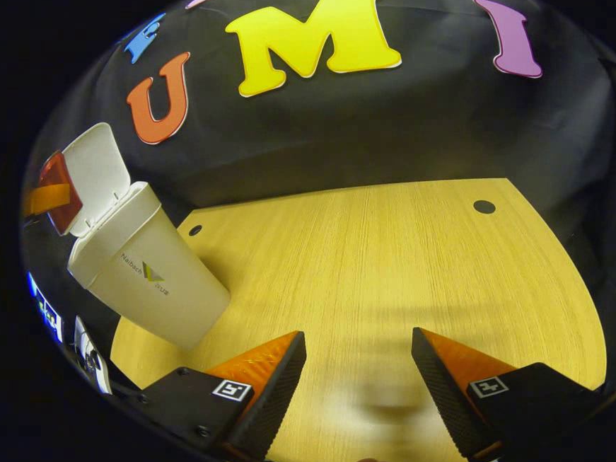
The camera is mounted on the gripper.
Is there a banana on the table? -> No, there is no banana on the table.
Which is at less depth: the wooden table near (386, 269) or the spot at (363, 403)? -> the spot at (363, 403)
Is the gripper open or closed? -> It is open.
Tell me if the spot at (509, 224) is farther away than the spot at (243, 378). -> yes
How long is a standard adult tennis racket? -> About 27 inches (69 cm)
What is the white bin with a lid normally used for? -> Holding trash
